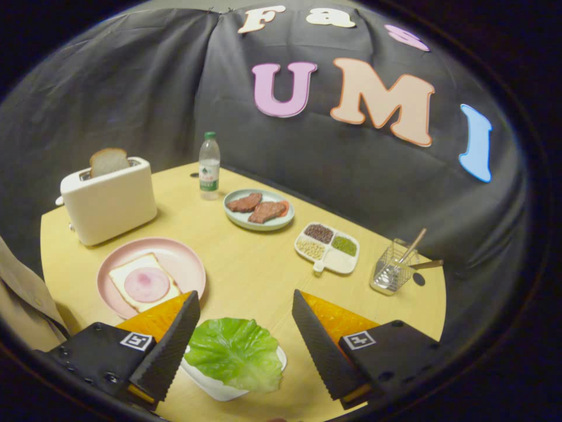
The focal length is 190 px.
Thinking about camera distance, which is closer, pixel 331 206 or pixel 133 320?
pixel 133 320

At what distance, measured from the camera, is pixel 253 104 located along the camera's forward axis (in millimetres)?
678

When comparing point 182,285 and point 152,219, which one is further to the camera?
point 152,219

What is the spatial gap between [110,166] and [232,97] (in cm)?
65.5

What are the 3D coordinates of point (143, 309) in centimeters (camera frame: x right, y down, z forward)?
(-20.2, 17.3, 19.7)

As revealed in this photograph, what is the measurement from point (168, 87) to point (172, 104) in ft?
0.374

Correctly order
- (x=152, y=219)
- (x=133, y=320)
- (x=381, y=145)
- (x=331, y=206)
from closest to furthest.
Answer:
(x=133, y=320) < (x=152, y=219) < (x=381, y=145) < (x=331, y=206)

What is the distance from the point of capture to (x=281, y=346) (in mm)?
231

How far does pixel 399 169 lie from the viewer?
0.514 m

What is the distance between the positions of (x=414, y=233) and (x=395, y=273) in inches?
11.67

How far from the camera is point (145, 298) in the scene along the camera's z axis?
0.214m

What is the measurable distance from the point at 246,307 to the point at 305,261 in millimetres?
184

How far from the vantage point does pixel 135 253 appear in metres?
0.303

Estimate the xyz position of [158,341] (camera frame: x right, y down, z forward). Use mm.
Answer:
(-53, 69, 54)

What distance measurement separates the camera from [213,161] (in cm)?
51.2

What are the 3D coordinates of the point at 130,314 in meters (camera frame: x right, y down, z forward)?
(-0.227, 0.186, 0.185)

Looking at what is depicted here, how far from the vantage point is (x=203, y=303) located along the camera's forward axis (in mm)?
274

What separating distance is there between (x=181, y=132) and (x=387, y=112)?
3.081 ft

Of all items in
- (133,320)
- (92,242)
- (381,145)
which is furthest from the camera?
(381,145)

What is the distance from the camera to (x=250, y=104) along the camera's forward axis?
68.2 cm

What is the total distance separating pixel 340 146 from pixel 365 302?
0.533m

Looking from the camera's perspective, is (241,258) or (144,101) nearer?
(241,258)

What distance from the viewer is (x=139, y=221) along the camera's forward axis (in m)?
0.380
